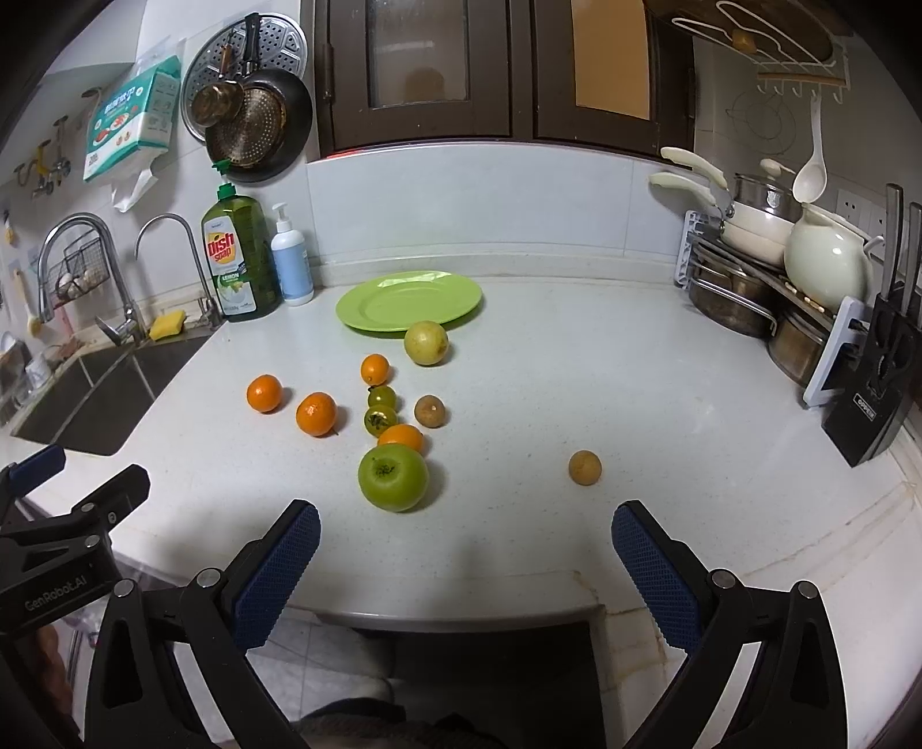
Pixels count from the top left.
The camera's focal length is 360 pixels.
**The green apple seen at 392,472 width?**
About 49 mm.

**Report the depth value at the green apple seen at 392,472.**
About 231 mm.

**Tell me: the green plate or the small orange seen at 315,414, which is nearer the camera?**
The small orange.

